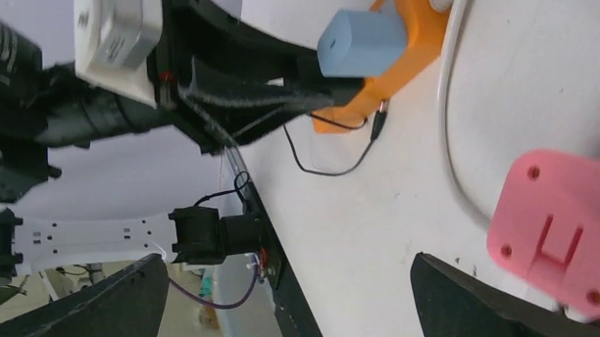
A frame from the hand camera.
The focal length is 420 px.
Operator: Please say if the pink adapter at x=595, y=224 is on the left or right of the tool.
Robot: Going by the photo, right.
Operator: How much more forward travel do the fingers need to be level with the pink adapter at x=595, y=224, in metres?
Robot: About 0.010 m along the axis.
